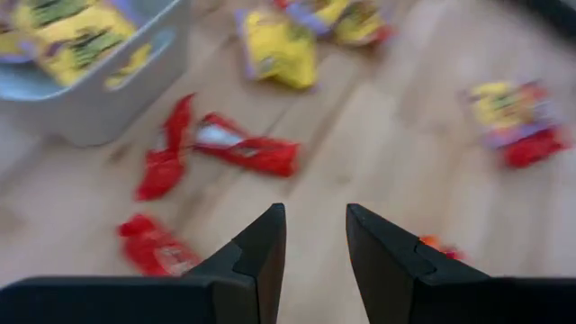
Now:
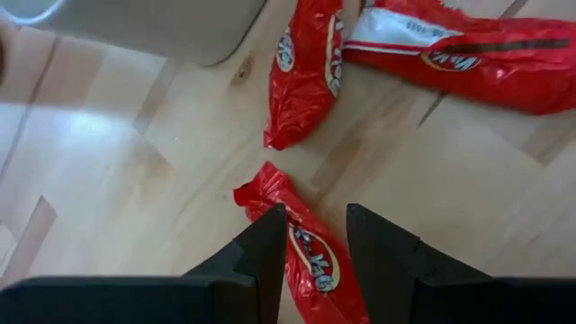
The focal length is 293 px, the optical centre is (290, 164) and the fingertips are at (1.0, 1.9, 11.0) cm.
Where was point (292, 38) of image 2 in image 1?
[164, 134]
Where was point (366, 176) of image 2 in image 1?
[205, 217]
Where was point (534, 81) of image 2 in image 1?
[276, 162]
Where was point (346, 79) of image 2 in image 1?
[193, 161]
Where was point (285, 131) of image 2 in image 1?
[156, 188]
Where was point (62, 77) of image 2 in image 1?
out of view
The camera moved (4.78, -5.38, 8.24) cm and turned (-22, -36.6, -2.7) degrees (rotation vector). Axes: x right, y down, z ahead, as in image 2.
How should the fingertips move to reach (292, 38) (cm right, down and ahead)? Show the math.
In image 1: (164, 134)
Lens distortion: small
Without the rotation = (164, 134) rotated by (22, 36.6, 2.7) degrees = (363, 9)
Disparity in x = 363 − 292 = 71 px
Pixels from centre = 363 − 290 = 73 px
Depth = (focal length × move right − pixels from centre × move ahead) ÷ disparity = (293 × 4.78 − 73 × 8.24) ÷ 71 = (1400.54 − 601.52) ÷ 71 = 799.02 ÷ 71 = 11.3 cm
Right of the camera = (x − centre x) × depth ÷ focal length = (292 − 290) × 11.3 ÷ 293 = 0.1 cm
Down from the camera = (y − centre y) × depth ÷ focal length = (38 − 164) × 11.3 ÷ 293 = -4.9 cm
Offset = (right, down, depth) − fingertips = (0.1, -4.9, 11.3) − (1.0, 1.9, 11.0) = (-0.9, -6.8, 0.3) cm
Between the fingers? no
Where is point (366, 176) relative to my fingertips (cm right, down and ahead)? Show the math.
In image 1: (205, 217)
Lens distortion: small
Without the rotation = (205, 217) rotated by (22, 36.6, 2.7) degrees = (402, 99)
Disparity in y = 99 − 176 = -77 px
Pixels from centre = 99 − 164 = -65 px
Depth = (focal length × move down − pixels from centre × move ahead) ÷ disparity = (293 × (-5.38) − (-65) × 8.24) ÷ (-77) = (-1576.34 − (-535.6)) ÷ (-77) = -1040.74 ÷ (-77) = 13.5 cm
Right of the camera = (x − centre x) × depth ÷ focal length = (366 − 290) × 13.5 ÷ 293 = 3.5 cm
Down from the camera = (y − centre y) × depth ÷ focal length = (176 − 164) × 13.5 ÷ 293 = 0.6 cm
Offset = (right, down, depth) − fingertips = (3.5, 0.6, 13.5) − (1.0, 1.9, 11.0) = (2.5, -1.3, 2.5) cm
Between the fingers? no
